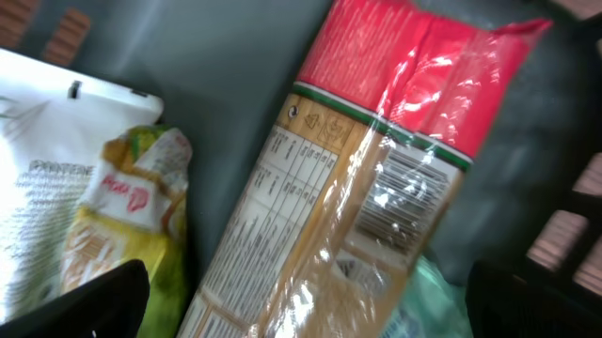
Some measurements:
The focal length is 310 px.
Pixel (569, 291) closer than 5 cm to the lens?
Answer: No
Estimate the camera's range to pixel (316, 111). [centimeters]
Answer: About 12.0 cm
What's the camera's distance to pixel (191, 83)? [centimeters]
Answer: About 16.2 cm
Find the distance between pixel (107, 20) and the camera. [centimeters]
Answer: About 14.6 cm
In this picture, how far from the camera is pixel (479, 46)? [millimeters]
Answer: About 110 mm
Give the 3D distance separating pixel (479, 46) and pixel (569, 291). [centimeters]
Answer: About 10.0 cm
